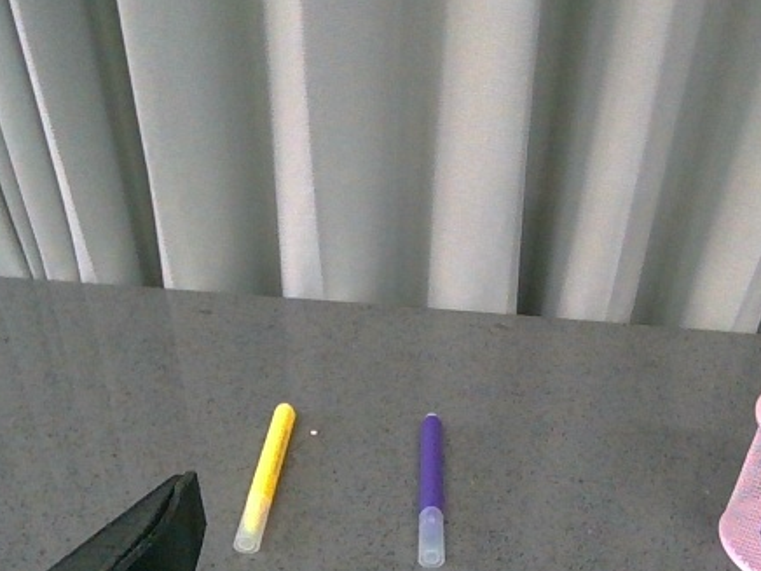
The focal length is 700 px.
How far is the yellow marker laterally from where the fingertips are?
Left: 11 centimeters.
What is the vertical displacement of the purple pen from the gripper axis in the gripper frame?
Down: 23 centimeters.
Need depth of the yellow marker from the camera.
42 centimeters.
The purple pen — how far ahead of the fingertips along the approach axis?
25 centimeters.
